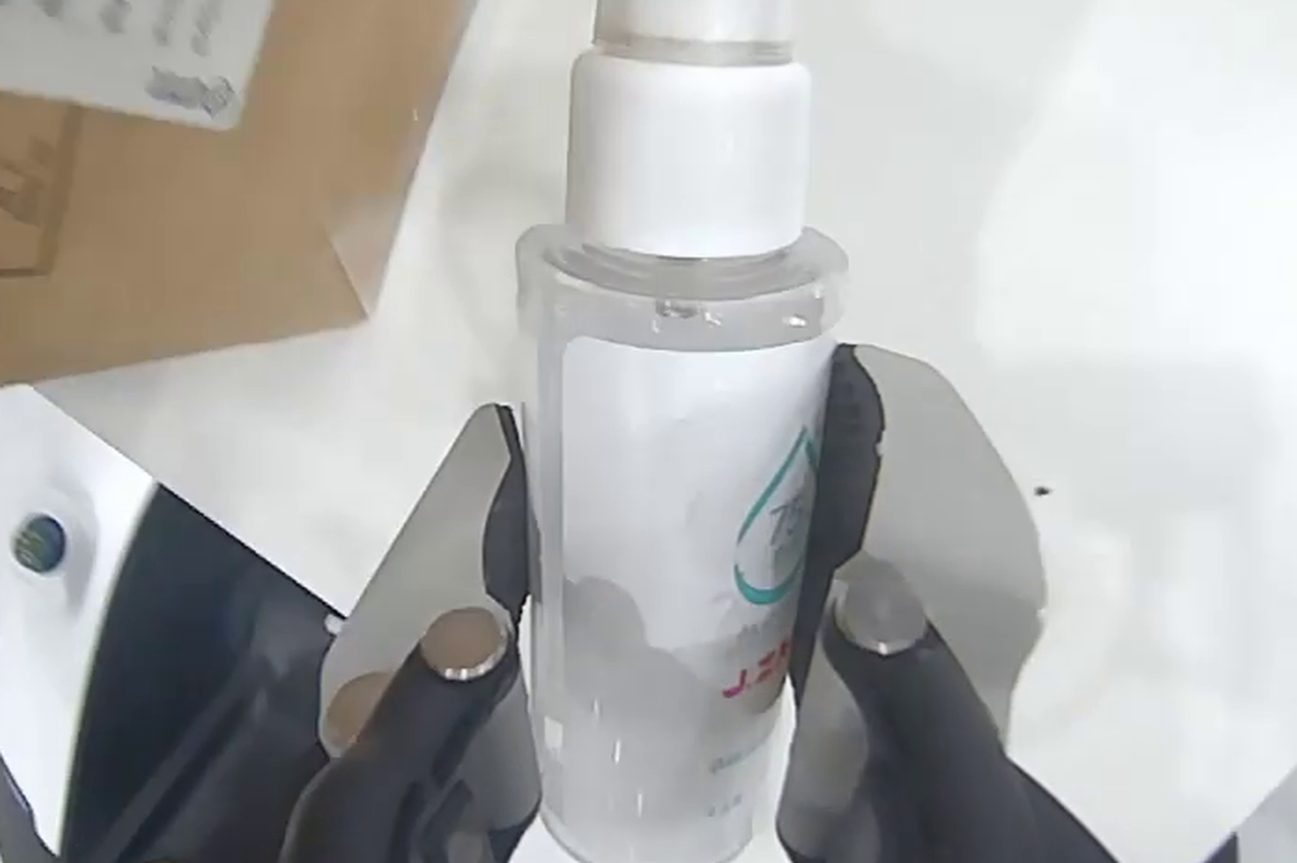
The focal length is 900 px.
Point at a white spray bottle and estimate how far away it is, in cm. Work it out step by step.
Location: (679, 300)
Edges: (521, 303), (838, 303)
Apparent span = 838 - 521 = 317 px
Real span ≈ 3.7 cm
Depth = focal length * real span / apparent span = 900 * 3.7 / 317 = 10.5 cm
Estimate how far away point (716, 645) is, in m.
0.115
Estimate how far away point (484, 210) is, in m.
0.240
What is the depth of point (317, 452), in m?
0.275
